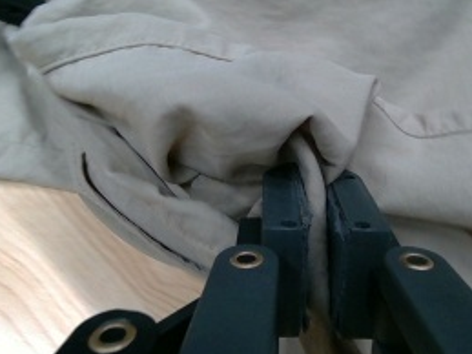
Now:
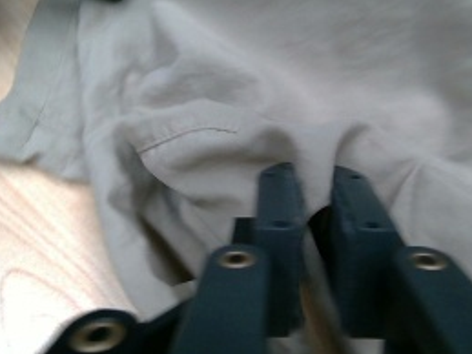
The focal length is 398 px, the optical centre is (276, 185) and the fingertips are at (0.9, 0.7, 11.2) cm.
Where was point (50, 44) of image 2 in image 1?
out of view
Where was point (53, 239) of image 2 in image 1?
out of view
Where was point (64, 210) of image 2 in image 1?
[1, 211]
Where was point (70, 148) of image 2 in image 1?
out of view
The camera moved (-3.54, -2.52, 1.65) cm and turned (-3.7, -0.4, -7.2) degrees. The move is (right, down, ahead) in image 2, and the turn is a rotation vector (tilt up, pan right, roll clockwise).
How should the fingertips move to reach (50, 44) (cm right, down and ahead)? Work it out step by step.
In image 1: out of view, so can't triangulate
Estimated depth ~ 20.3 cm
Right of the camera ~ -11.7 cm
Down from the camera ~ -7.3 cm
From the fingertips = (right, down, depth) - fingertips = (-11.7, -7.3, 20.3) - (0.9, 0.7, 11.2) = (-12.6, -8.0, 9.1) cm
Between the fingers? no
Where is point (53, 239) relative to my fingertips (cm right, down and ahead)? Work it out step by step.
In image 1: out of view, so can't triangulate
Estimated depth ~ 15.7 cm
Right of the camera = (x - centre x) * depth / focal length = (53 - 276) * 15.7 / 398 = -8.8 cm
Down from the camera = (y - centre y) * depth / focal length = (239 - 185) * 15.7 / 398 = 2.1 cm
From the fingertips = (right, down, depth) - fingertips = (-8.8, 2.1, 15.7) - (0.9, 0.7, 11.2) = (-9.7, 1.4, 4.5) cm
Between the fingers? no
